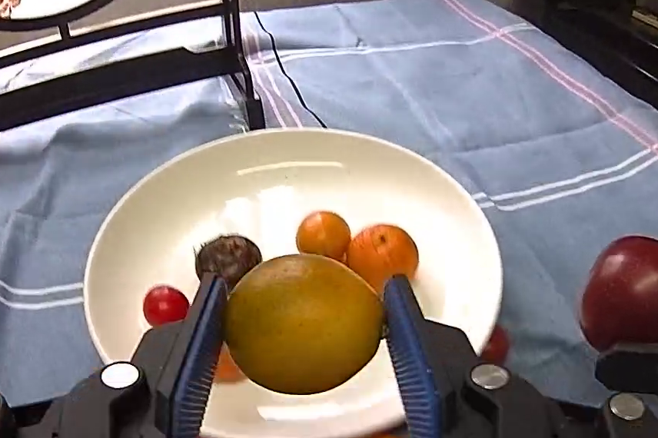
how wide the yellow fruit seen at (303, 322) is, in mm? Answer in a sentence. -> For the yellow fruit seen at (303, 322), the width is 37 mm.
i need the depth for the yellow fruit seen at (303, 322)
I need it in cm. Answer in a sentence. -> The distance from the camera to the yellow fruit seen at (303, 322) is 10.4 cm.
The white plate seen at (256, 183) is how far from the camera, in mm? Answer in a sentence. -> In camera coordinates, the white plate seen at (256, 183) has a depth of 365 mm.
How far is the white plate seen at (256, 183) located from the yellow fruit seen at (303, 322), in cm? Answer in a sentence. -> The distance separating the white plate seen at (256, 183) and the yellow fruit seen at (303, 322) is roughly 26.5 cm.
